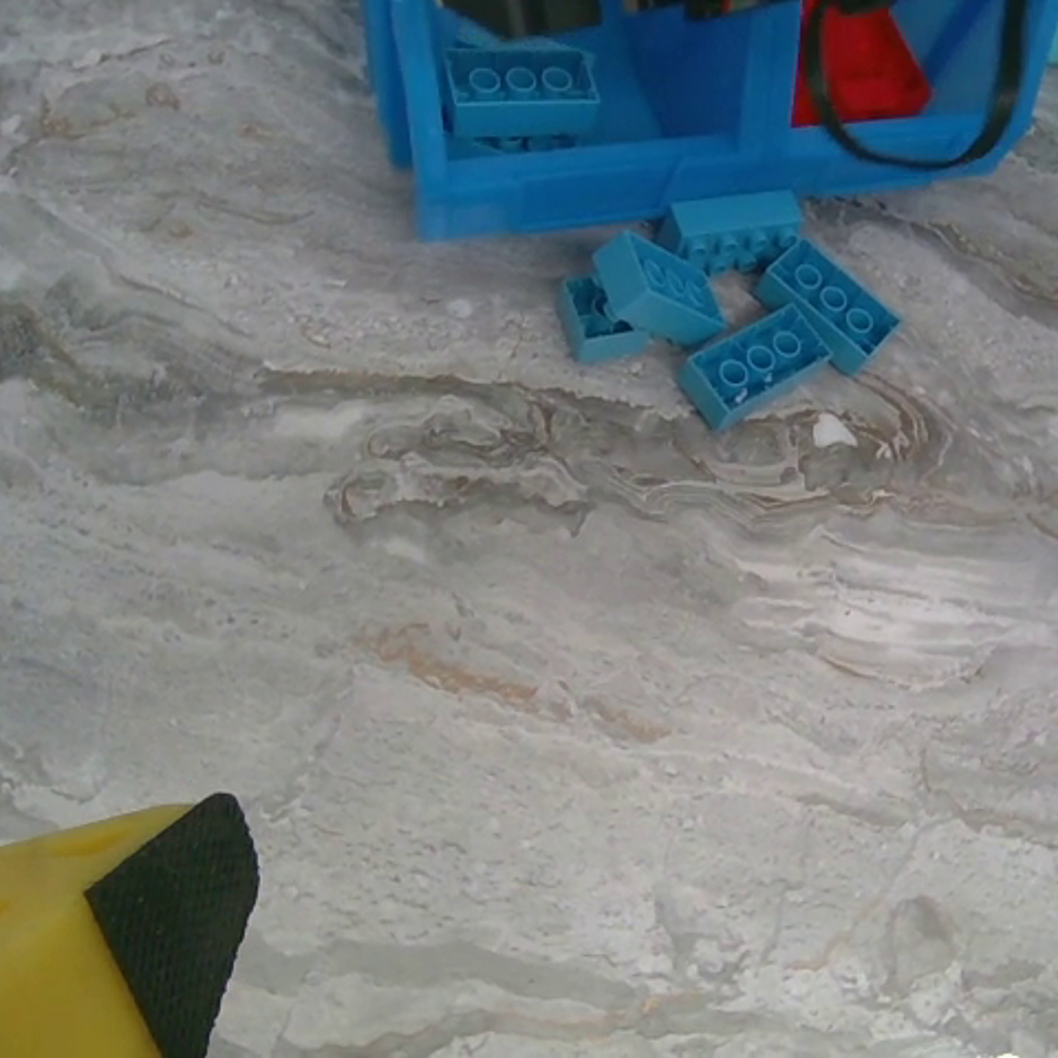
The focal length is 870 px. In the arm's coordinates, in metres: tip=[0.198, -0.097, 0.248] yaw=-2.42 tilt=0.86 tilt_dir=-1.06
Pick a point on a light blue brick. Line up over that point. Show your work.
Light blue brick: pixel (657, 292)
Spot straight below the gripper: (511, 875)
Gap right in the picture ≈ 0.042 m
Gap up in the picture ≈ 0.225 m
Picture right, in the arm's axes = (cos(yaw), sin(yaw)) = (cos(-2.42), sin(-2.42)) = (-0.751, -0.661)
Picture up, in the arm's axes = (-sin(yaw), cos(yaw)) = (0.661, -0.751)
Move = gap right × picture right + gap up × picture up = 0.042 × (-0.751, -0.661) + 0.225 × (0.661, -0.751) = (0.117, -0.197) m
New position = tip + move = (0.198, -0.097) + (0.117, -0.197) = (0.315, -0.294) m
Distance to move = √(0.117² + (-0.197)²) = 0.229 m
Already lined up (within 0.02 m)? 0.229 ≥ 0.02, so no
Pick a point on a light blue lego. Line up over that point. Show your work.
Light blue lego: pixel (805, 276)
Spot straight below the gripper: (511, 875)
Gap right in the picture ≈ 0.121 m
Gap up in the picture ≈ 0.266 m
Picture right, in the arm's axes = (cos(yaw), sin(yaw)) = (cos(-2.42), sin(-2.42)) = (-0.751, -0.661)
Picture up, in the arm's axes = (-sin(yaw), cos(yaw)) = (0.661, -0.751)
Move = gap right × picture right + gap up × picture up = 0.121 × (-0.751, -0.661) + 0.266 × (0.661, -0.751) = (0.085, -0.280) m
New position = tip + move = (0.198, -0.097) + (0.085, -0.280) = (0.283, -0.377) m
Distance to move = √(0.085² + (-0.280)²) = 0.293 m
Already lined up (within 0.02 m)? 0.293 ≥ 0.02, so no
